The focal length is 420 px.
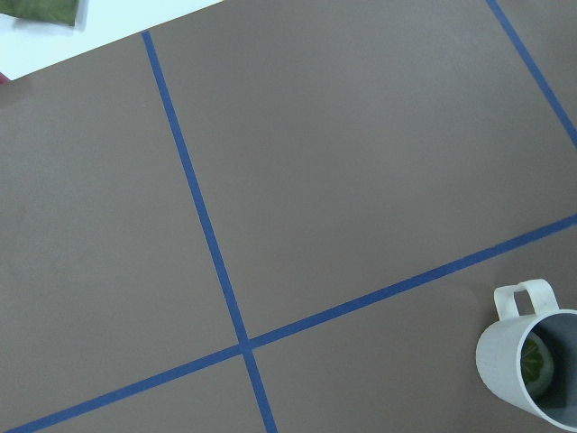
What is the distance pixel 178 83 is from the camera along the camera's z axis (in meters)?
0.50

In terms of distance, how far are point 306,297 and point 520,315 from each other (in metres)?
0.21

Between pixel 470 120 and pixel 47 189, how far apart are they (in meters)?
0.48

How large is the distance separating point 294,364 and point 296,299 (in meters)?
0.06

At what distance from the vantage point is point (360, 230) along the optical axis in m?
0.44

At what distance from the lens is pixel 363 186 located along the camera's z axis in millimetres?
449

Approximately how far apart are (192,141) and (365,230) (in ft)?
0.72

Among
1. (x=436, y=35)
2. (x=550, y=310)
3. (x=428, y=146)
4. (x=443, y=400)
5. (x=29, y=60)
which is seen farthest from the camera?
(x=29, y=60)

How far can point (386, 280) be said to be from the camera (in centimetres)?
42.2

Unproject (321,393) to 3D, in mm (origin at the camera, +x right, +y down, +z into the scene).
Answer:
(31, 166, 399)

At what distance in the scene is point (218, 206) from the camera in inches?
17.92

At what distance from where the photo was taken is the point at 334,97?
1.570 ft

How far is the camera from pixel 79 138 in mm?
489

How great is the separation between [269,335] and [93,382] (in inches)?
7.15

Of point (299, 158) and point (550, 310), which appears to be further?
point (299, 158)

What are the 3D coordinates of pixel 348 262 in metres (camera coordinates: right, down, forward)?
(0.061, 0.045, 0.429)

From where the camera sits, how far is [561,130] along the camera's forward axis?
44.8 cm

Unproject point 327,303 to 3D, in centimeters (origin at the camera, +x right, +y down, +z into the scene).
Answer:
(3.9, 8.5, 42.0)

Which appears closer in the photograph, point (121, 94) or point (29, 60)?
point (121, 94)

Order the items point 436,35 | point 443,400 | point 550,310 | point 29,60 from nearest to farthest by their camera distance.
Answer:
1. point 550,310
2. point 443,400
3. point 436,35
4. point 29,60

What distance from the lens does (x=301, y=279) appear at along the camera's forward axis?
428 millimetres

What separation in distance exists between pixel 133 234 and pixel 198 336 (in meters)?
0.13

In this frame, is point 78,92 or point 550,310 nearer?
point 550,310
